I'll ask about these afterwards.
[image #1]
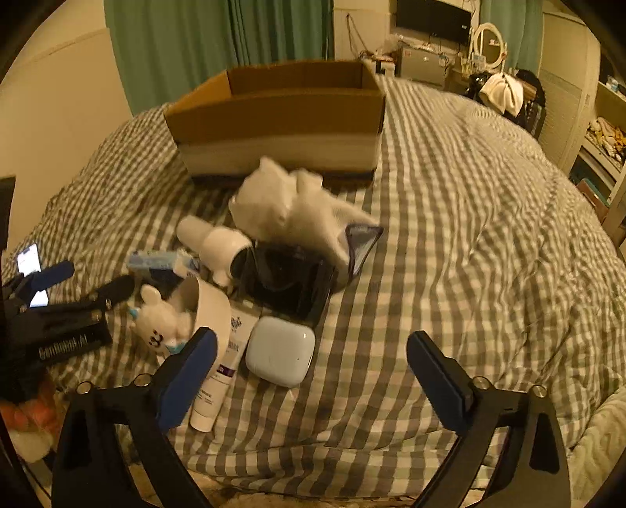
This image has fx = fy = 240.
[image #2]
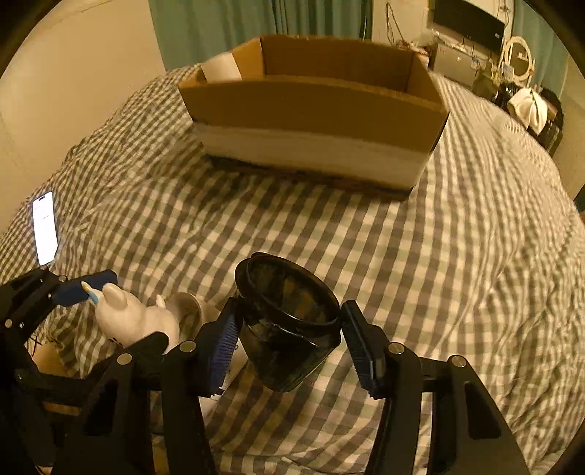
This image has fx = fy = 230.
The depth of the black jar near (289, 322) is 0.09 m.
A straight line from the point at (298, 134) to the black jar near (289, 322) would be 0.14 m long.
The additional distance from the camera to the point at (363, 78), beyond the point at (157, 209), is 0.03 m.
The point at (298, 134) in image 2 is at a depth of 0.16 m.
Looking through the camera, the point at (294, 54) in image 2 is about 0.23 m away.
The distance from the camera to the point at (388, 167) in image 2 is 0.17 m.
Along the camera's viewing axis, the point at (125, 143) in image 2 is 0.31 m out.
